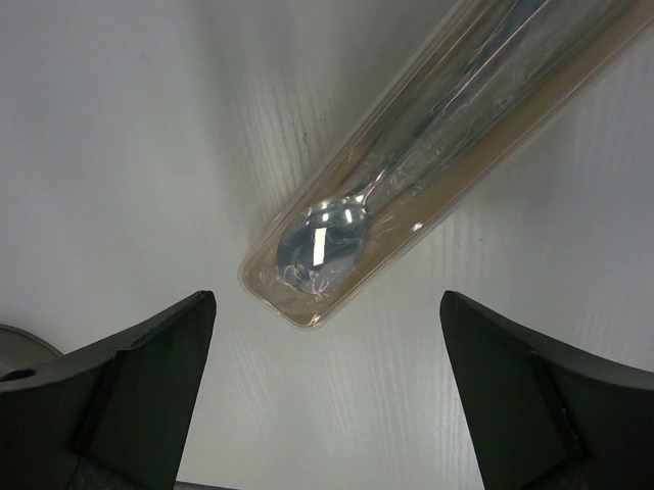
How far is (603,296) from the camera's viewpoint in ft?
0.606

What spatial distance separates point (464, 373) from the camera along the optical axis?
0.124m

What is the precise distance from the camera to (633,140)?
0.152 metres

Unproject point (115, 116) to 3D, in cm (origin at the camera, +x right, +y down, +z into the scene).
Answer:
(-10.6, -6.5, 19.5)

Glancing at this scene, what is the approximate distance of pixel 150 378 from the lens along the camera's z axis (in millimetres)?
97

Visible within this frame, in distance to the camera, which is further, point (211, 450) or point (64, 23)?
point (211, 450)

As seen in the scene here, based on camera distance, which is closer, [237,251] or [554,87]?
[554,87]

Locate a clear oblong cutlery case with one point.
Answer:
(409, 174)

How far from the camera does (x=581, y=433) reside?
0.067 metres

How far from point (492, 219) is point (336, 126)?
0.081m

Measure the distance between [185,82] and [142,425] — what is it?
0.147 metres

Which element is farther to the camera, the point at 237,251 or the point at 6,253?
the point at 6,253

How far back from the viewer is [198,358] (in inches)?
5.21

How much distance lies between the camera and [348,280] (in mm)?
183

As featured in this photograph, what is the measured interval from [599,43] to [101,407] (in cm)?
17.7

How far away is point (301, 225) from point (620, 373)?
4.98 inches

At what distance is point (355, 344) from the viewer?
231mm

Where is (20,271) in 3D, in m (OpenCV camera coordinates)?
(-0.208, 0.014, 0.265)
